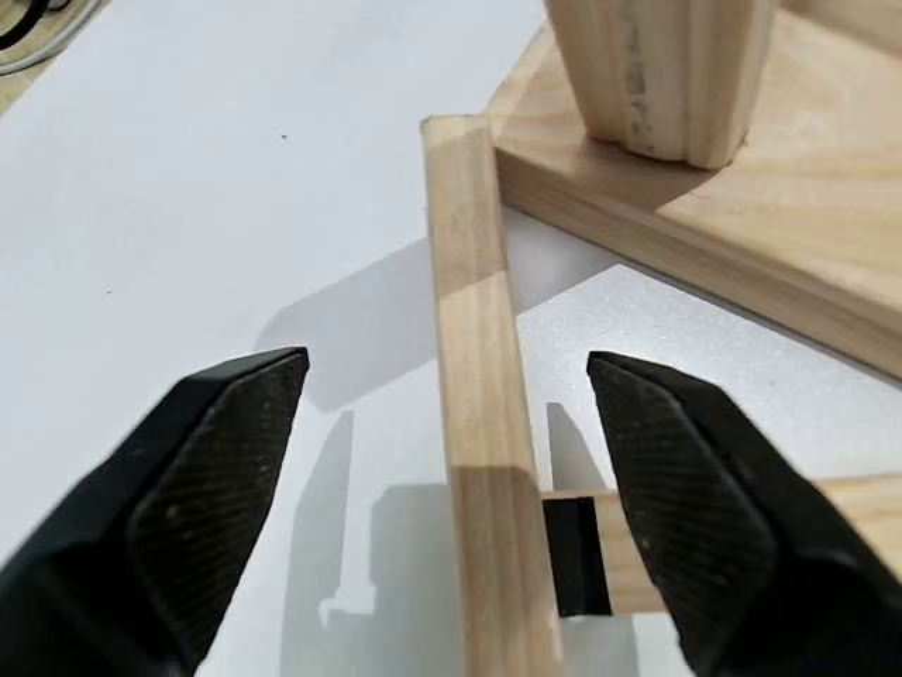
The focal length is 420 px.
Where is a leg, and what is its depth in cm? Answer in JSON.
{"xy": [478, 409], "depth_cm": 10.1}
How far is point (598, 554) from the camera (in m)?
0.10
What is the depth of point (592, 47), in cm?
9.2
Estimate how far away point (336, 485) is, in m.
0.14
